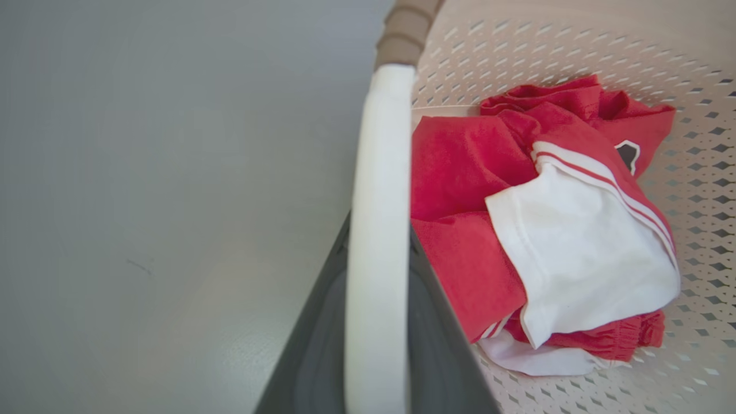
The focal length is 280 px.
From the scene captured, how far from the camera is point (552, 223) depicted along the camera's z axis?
15.3 centimetres

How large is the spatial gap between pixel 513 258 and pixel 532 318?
46 mm

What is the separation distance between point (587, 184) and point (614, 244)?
43 millimetres

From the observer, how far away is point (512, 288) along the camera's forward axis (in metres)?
0.151

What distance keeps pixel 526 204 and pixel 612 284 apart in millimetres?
84

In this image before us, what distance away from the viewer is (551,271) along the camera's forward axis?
154 millimetres

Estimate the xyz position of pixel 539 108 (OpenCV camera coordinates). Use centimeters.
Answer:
(11.0, -5.7, 17.7)

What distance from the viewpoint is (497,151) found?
159 millimetres

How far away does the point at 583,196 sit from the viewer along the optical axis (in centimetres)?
15.4

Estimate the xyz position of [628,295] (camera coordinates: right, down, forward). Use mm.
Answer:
(165, 62, 169)

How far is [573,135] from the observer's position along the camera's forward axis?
0.160 m

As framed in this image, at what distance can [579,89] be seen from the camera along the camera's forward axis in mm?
172

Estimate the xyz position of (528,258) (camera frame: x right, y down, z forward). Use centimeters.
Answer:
(8.7, 3.3, 15.0)

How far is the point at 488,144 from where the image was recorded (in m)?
0.160

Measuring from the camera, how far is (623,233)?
160 mm

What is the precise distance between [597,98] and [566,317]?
0.459 feet

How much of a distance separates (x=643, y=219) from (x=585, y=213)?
0.152 feet

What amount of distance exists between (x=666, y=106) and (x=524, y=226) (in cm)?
15.7
